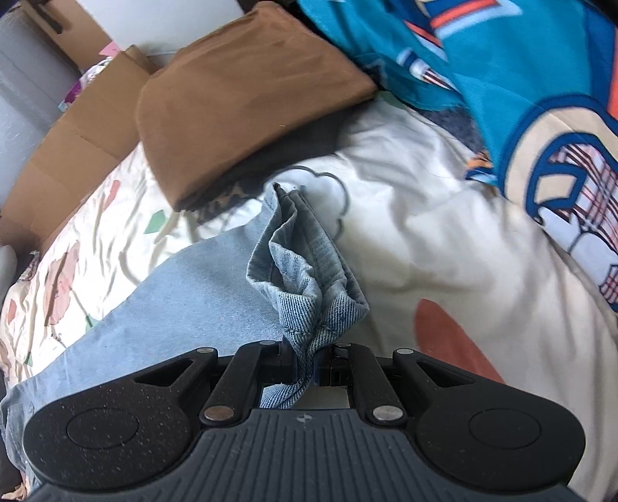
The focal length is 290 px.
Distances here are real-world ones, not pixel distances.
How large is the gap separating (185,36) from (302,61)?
1.114 ft

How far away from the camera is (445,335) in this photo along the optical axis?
0.201m

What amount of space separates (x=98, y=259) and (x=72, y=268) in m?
0.140

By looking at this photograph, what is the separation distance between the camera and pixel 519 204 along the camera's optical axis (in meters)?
0.185

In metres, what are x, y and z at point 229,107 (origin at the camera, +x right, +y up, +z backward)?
(-0.091, 0.179, -0.283)

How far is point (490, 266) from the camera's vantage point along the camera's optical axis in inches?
7.73

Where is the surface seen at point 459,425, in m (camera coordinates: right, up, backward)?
(0.032, -0.035, -0.048)

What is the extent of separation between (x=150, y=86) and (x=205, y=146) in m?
0.211

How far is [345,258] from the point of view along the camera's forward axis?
25.5 cm

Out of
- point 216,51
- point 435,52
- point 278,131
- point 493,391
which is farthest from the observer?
point 216,51

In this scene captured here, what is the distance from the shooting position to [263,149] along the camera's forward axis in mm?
287

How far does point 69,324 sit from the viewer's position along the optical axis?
0.401 meters

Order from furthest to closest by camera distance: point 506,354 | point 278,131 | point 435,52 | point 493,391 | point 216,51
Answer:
point 216,51, point 278,131, point 435,52, point 506,354, point 493,391

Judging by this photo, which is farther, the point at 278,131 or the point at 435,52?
the point at 278,131

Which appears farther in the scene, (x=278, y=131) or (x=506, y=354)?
(x=278, y=131)

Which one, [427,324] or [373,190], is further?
[373,190]

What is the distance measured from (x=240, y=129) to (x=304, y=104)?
7.4 centimetres

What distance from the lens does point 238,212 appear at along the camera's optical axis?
0.319 m

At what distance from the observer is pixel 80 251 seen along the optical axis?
0.473 m

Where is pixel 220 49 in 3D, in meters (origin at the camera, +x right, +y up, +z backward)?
(-0.134, 0.324, -0.326)

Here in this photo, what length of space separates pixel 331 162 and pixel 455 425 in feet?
0.910

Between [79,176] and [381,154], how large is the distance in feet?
2.538

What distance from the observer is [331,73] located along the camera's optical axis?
269mm
